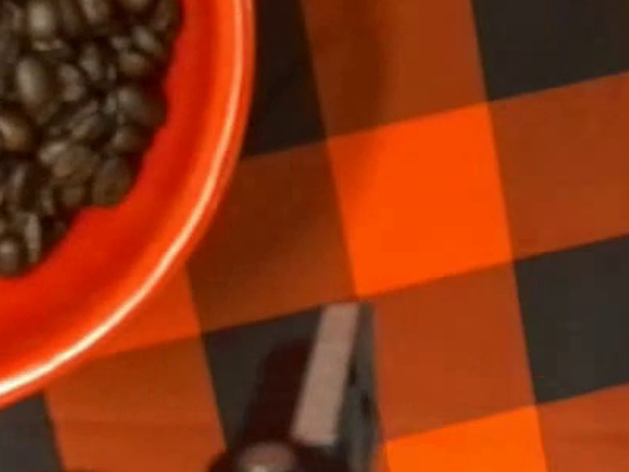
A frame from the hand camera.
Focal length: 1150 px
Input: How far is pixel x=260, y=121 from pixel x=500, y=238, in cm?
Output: roughly 6.8 centimeters
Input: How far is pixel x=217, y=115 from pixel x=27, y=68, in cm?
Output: roughly 4.5 centimeters
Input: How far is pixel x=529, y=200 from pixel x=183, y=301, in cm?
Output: roughly 9.2 centimeters
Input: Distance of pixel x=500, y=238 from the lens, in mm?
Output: roughly 295 millimeters
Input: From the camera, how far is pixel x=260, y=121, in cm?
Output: roughly 28.9 centimeters
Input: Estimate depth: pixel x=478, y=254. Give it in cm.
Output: roughly 29.6 centimeters
